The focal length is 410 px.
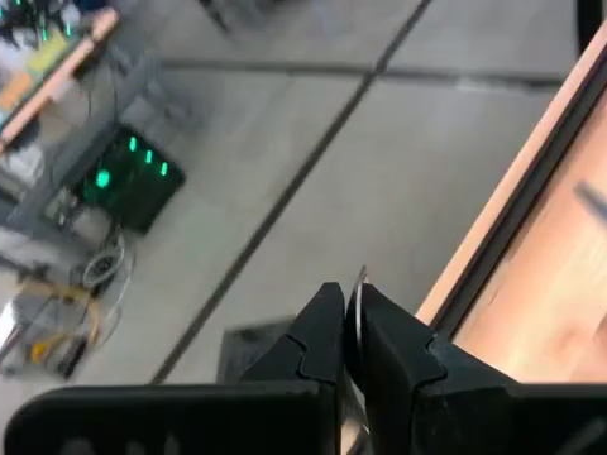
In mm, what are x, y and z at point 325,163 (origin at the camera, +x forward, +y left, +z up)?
(1923, -104, 299)

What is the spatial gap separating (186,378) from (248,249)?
0.606m

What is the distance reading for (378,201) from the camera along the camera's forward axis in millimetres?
1628

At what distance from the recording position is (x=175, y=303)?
197.3cm

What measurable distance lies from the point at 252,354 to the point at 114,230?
2130mm

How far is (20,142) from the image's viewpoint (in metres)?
2.314

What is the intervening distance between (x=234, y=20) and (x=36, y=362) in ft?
9.630

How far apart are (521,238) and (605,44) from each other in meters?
0.250

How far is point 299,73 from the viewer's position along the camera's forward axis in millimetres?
2479

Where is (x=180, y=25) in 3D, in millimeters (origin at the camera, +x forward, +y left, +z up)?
(4130, 1238, 2026)

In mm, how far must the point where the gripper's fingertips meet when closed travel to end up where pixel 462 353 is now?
44

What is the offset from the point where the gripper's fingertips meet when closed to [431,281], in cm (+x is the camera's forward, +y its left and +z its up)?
(122.0, -40.7, -15.5)

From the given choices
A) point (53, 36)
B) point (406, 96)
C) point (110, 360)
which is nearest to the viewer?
point (406, 96)

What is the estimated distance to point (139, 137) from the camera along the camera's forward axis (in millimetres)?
2361

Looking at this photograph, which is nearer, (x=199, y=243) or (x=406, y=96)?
(x=406, y=96)

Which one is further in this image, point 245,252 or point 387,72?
point 387,72

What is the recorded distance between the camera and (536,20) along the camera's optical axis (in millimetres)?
1676

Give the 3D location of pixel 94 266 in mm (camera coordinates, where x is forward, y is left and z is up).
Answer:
(2535, 1291, -238)

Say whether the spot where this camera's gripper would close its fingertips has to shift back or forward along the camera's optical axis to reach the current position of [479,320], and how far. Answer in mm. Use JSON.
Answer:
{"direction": "forward", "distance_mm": 266}

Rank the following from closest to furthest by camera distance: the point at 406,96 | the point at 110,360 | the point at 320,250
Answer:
the point at 320,250 → the point at 406,96 → the point at 110,360

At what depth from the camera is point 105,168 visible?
7.519ft

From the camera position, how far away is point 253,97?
8.600ft

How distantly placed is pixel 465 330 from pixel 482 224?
0.110 meters

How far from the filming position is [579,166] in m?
0.399

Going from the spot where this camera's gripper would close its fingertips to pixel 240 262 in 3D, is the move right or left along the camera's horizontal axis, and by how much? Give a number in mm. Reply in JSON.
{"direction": "left", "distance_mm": 297}

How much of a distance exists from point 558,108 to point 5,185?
278.8 centimetres

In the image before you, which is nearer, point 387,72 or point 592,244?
point 592,244
